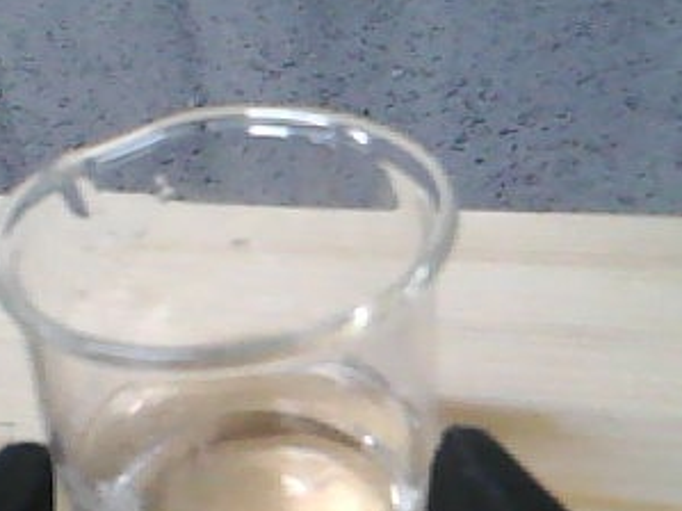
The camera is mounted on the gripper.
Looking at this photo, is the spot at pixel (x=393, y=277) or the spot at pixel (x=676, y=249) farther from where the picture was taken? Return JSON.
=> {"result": "spot at pixel (x=676, y=249)"}
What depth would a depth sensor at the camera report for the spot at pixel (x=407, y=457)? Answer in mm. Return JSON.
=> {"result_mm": 122}
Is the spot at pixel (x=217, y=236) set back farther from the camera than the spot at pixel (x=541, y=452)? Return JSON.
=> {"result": false}
